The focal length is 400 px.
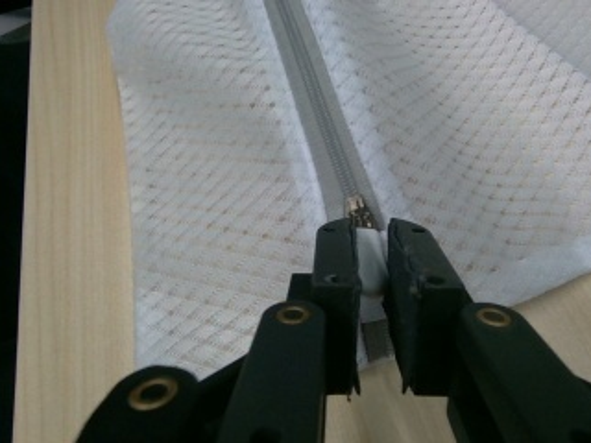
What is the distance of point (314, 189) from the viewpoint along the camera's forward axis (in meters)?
0.13

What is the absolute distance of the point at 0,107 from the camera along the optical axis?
0.853 feet

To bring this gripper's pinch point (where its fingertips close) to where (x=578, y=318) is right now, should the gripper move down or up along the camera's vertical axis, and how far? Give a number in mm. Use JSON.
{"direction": "down", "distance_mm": 23}

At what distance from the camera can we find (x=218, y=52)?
0.18 metres

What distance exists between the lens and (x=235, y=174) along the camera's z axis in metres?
0.16

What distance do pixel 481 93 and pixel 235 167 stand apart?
104 mm

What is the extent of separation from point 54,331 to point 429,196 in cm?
13.8

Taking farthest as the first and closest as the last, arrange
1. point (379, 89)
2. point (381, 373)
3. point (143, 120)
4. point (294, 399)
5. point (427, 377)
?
point (143, 120) → point (379, 89) → point (381, 373) → point (427, 377) → point (294, 399)

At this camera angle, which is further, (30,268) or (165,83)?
(165,83)

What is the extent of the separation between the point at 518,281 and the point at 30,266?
173 mm

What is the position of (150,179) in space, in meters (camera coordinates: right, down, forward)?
(-0.058, -0.017, 0.168)

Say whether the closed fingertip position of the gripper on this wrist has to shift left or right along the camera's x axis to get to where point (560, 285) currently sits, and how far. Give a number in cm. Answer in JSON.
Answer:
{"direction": "right", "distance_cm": 6.5}

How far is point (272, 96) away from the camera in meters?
0.17

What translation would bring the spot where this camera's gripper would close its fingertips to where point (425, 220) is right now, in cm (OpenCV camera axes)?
(2.1, -0.7, 0.8)

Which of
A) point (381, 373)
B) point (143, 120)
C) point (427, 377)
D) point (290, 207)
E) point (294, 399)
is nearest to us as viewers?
point (294, 399)

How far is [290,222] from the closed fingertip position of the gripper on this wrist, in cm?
3.1

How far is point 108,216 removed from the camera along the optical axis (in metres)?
0.17

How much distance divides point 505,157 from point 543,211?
2.4cm

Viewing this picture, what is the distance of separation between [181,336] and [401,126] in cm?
10.9

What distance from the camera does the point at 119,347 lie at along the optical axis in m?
0.14

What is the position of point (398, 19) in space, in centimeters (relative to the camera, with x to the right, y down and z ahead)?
(4.9, -9.6, 18.6)

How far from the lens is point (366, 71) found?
0.526 ft

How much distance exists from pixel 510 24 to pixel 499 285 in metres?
0.13

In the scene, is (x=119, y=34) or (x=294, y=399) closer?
(x=294, y=399)

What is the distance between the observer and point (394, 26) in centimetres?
18.3

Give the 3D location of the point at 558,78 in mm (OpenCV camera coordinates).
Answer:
(106, -58, 152)

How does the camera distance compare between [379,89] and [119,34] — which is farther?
[119,34]
